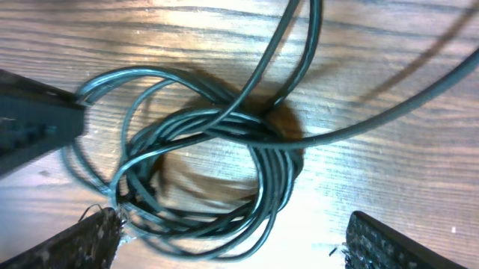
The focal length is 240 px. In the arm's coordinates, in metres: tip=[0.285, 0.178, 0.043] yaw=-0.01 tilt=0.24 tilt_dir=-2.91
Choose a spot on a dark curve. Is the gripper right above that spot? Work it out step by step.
Dark curve: pixel (225, 122)
Where the gripper would land: (255, 160)
Offset right in the image ≈ -0.017 m
Offset up in the image ≈ 0.020 m
Image right, in the arm's axes = (cos(yaw), sin(yaw)) = (cos(-0.01), sin(-0.01)) = (1.000, -0.010)
Image up, in the arm's axes = (-sin(yaw), cos(yaw)) = (0.010, 1.000)
Move = offset right * image right + offset up * image up = -0.017 * (1.000, -0.010) + 0.020 * (0.010, 1.000) = (-0.017, 0.020) m
Goal = tip + move = (0.285, 0.178) + (-0.017, 0.020) = (0.268, 0.198) m
Length of the move = sqrt((-0.017)^2 + 0.020^2) = 0.026 m
Lined up (within 0.02 m)? 0.026 >= 0.02, so no
